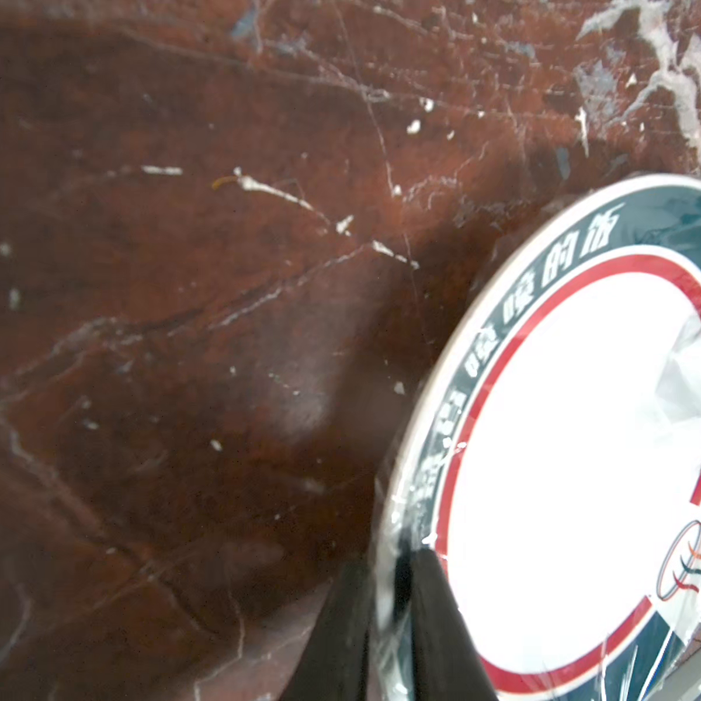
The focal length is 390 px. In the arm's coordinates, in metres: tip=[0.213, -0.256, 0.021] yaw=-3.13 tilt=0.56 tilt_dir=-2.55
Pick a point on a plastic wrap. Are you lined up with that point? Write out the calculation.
Plastic wrap: pixel (569, 480)
Where the gripper would land: (390, 570)
Gap right in the image ≈ 0.069 m
Gap up in the image ≈ 0.004 m
Image right, in the arm's axes = (cos(yaw), sin(yaw)) = (cos(-3.13), sin(-3.13)) = (-1.000, -0.012)
Image up, in the arm's axes = (-sin(yaw), cos(yaw)) = (0.012, -1.000)
Move = gap right × image right + gap up × image up = 0.069 × (-1.000, -0.012) + 0.004 × (0.012, -1.000) = (-0.069, -0.005) m
Target = tip + move = (0.213, -0.256) + (-0.069, -0.005) = (0.144, -0.261) m
Distance to move = √((-0.069)² + (-0.005)²) = 0.069 m
Lined up (within 0.02 m)? 0.069 ≥ 0.02, so no
